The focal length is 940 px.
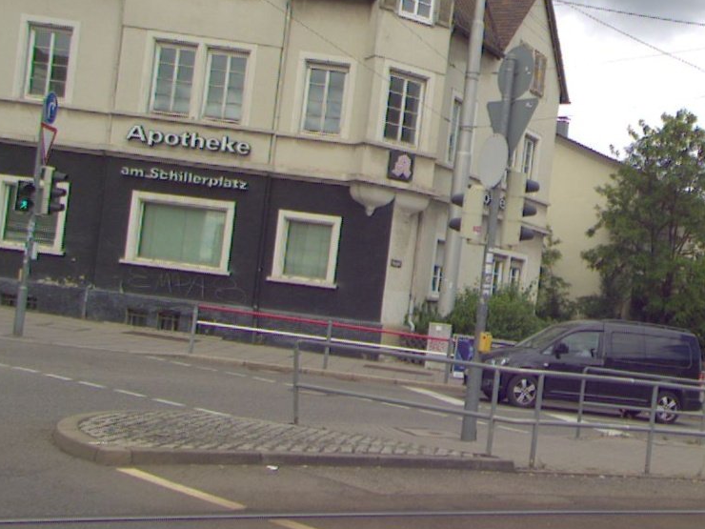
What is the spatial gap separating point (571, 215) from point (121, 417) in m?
34.4

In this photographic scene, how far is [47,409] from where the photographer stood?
9.47 meters

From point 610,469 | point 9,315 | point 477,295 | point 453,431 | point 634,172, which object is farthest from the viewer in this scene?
point 634,172

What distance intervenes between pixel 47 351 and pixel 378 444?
375 inches

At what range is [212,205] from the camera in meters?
25.5

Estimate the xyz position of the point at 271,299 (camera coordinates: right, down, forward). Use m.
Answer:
(-1.96, 0.88, 25.26)

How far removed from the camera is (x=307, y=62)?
25.5 meters

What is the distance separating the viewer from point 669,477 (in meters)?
8.97

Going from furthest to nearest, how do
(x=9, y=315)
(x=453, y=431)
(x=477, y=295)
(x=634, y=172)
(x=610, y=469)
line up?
(x=634, y=172)
(x=477, y=295)
(x=9, y=315)
(x=453, y=431)
(x=610, y=469)

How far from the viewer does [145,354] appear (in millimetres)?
18287

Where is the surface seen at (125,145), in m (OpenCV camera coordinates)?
(-5.58, -2.90, 25.73)

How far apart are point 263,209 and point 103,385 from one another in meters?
13.5

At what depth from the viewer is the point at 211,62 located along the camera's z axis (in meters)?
25.8

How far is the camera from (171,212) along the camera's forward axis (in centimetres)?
2590

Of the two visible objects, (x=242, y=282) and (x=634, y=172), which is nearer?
(x=242, y=282)

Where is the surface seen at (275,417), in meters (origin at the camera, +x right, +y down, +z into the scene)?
(-0.82, 1.65, 10.91)

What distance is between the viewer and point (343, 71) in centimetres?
2543

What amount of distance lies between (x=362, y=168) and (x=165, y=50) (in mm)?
6589

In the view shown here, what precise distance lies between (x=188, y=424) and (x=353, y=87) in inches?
698

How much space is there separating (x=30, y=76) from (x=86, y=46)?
1.67 metres

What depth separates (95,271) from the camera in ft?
84.7

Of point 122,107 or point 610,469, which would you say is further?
point 122,107

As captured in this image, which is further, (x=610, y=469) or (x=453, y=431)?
(x=453, y=431)
